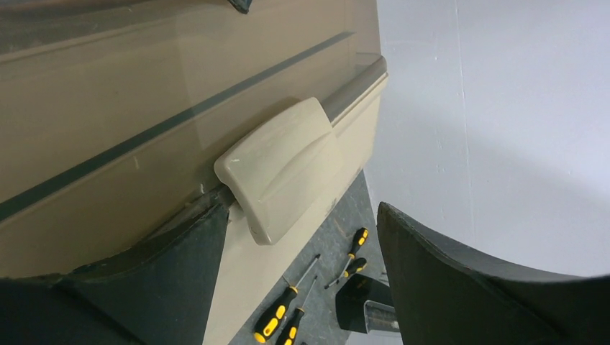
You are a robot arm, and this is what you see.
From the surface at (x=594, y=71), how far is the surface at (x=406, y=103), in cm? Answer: 28.0
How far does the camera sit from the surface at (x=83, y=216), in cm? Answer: 13.5
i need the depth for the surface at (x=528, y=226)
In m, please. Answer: 0.623
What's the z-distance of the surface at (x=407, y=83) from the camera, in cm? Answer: 60.4
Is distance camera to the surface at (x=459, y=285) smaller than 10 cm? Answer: yes
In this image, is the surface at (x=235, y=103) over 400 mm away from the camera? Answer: no
